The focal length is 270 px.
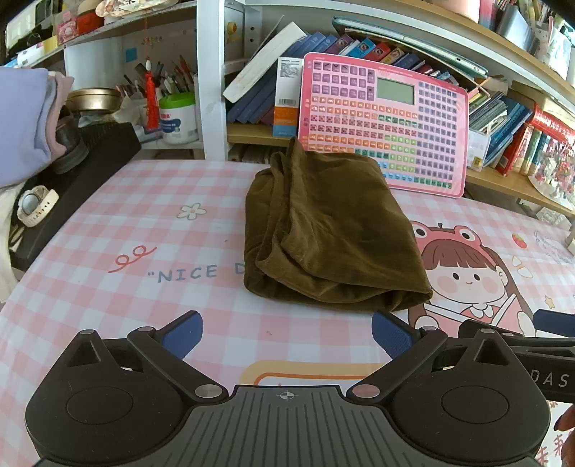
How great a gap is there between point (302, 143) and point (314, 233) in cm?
21.0

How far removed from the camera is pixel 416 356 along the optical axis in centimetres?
7.0

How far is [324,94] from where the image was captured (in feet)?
1.212

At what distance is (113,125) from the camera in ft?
1.434

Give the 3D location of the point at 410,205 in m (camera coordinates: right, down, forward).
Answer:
(0.193, -0.067, 0.388)

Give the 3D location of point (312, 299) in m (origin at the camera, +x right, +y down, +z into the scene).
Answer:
(0.022, 0.048, 0.247)

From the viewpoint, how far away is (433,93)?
1.191ft

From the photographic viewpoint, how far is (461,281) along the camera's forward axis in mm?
276

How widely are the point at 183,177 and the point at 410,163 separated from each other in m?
0.379

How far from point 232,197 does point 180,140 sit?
0.242 meters

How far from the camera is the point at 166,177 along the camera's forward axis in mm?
409

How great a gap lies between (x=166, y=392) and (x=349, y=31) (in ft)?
1.619

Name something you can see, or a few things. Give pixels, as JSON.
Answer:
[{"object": "white wristwatch", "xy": [36, 206]}]

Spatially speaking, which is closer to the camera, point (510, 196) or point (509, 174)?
point (510, 196)

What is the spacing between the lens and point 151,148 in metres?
0.505

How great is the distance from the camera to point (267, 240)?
225mm

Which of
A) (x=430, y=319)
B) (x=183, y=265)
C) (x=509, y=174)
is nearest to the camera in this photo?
(x=430, y=319)

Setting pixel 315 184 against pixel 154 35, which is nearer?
pixel 315 184
